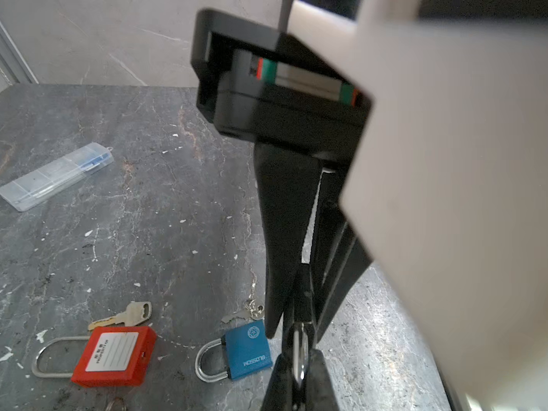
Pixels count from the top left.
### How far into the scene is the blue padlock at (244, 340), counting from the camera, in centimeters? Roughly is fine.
about 22 centimeters

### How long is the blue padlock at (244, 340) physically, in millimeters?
about 64 millimeters

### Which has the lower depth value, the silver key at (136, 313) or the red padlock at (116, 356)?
the red padlock

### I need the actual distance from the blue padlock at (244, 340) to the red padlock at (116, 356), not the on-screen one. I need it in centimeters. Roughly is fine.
about 10 centimeters

